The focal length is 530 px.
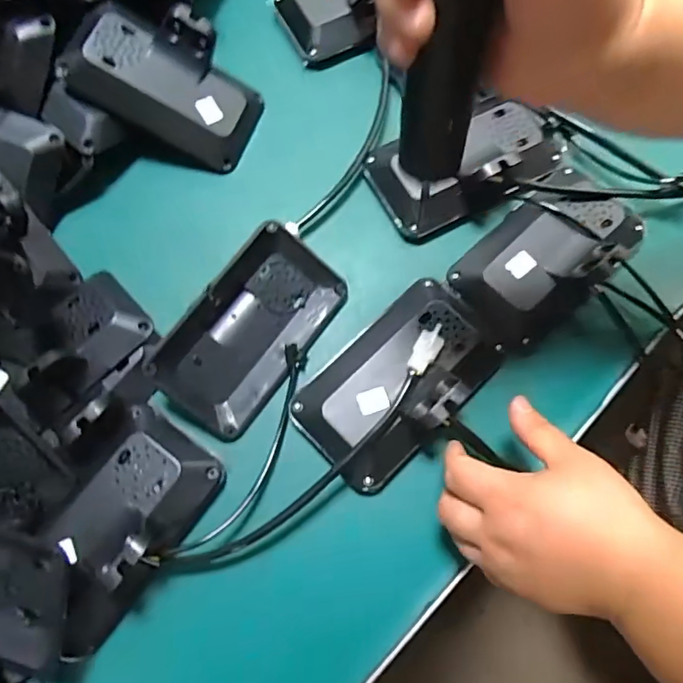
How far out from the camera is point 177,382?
392 mm

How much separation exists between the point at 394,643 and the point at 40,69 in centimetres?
51.8

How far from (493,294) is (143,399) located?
11.28 inches

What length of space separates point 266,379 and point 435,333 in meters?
0.135

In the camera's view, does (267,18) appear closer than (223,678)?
No

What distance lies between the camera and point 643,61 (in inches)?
8.60

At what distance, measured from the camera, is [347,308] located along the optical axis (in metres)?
0.445

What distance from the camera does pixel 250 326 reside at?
0.423 m

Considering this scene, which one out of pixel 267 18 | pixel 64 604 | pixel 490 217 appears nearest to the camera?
pixel 64 604

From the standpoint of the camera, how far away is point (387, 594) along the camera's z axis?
0.376m

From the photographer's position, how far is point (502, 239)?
43.1 centimetres

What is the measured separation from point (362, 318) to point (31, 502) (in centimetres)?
27.8

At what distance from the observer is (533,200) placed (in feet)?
1.438

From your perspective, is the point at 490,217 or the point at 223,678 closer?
the point at 223,678

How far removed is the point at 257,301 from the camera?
42.5cm

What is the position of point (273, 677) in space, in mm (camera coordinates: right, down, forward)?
(-48, 235, 370)

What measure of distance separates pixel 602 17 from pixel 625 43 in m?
0.019

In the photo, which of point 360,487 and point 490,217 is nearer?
point 360,487

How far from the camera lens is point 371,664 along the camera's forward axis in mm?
358

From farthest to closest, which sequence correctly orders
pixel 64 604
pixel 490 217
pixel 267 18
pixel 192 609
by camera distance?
1. pixel 267 18
2. pixel 490 217
3. pixel 192 609
4. pixel 64 604

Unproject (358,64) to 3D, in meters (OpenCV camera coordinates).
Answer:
(0.017, -0.268, 0.511)

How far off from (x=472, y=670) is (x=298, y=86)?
110.9 cm

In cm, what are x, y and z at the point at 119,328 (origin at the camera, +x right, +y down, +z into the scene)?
(-17.0, -1.0, 40.5)
